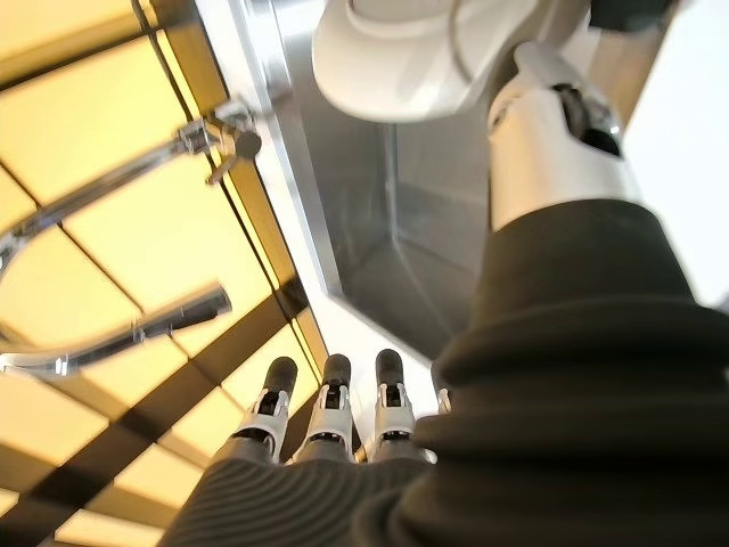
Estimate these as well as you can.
How far is point (185, 104) from where the picture was taken?
A: 125.5 centimeters
B: 77.5 centimeters
C: 47.9 centimeters
Answer: C: 47.9 centimeters
How far back from the lens is point (352, 29)?
A: 21.8 centimeters
B: 10.8 centimeters
Answer: A: 21.8 centimeters
Is it point (293, 101) or point (672, 228) that's closer to the camera?
A: point (293, 101)
B: point (672, 228)
Answer: B: point (672, 228)
